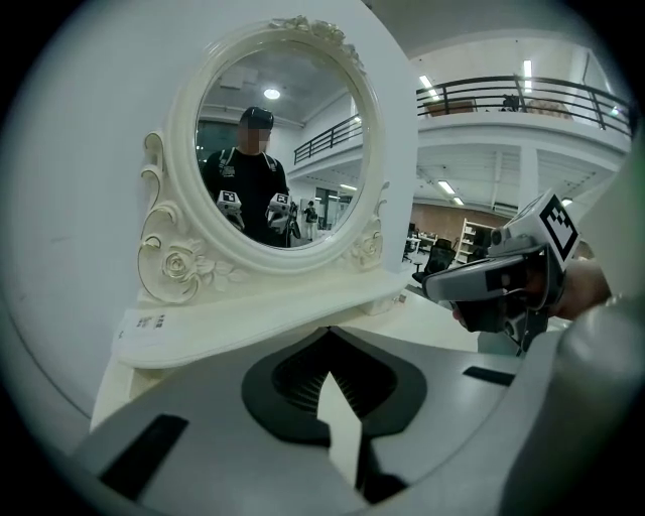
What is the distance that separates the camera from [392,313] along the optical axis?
0.451 metres

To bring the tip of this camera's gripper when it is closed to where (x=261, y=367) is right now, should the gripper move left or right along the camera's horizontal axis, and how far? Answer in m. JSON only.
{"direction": "left", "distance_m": 0.037}

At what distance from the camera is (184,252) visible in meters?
0.212

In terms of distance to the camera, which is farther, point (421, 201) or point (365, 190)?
point (421, 201)

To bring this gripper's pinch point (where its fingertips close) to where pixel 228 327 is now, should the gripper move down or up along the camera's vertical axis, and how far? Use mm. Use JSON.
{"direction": "down", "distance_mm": 72}

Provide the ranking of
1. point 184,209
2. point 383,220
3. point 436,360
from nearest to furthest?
point 184,209 < point 436,360 < point 383,220

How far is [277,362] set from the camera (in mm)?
66

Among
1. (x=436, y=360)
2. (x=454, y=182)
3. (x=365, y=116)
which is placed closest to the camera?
(x=436, y=360)

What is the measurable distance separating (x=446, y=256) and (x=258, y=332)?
288.6 cm

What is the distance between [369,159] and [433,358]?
1.878 ft

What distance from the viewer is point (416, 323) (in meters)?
0.403

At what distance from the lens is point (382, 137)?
15.74 inches

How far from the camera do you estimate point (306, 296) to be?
1.166 ft

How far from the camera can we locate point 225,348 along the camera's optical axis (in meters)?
0.186

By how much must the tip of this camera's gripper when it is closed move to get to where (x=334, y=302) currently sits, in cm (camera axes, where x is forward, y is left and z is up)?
(23.1, -1.7, -5.7)

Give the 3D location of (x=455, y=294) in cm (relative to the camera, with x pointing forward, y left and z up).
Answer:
(11.5, -12.5, -3.8)

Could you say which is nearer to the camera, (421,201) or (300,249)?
(300,249)

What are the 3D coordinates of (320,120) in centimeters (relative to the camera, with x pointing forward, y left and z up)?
(359.9, 6.4, 395.4)

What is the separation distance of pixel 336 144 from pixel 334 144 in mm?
62

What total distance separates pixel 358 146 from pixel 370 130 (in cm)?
367.1

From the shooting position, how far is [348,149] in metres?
3.379

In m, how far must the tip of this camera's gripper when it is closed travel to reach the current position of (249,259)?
0.239

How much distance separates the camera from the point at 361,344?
8.0 cm

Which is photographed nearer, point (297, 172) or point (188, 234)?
point (188, 234)

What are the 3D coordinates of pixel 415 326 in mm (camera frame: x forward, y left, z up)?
(391, -277, -213)

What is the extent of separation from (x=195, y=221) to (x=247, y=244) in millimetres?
103

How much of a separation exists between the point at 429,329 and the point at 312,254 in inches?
16.06
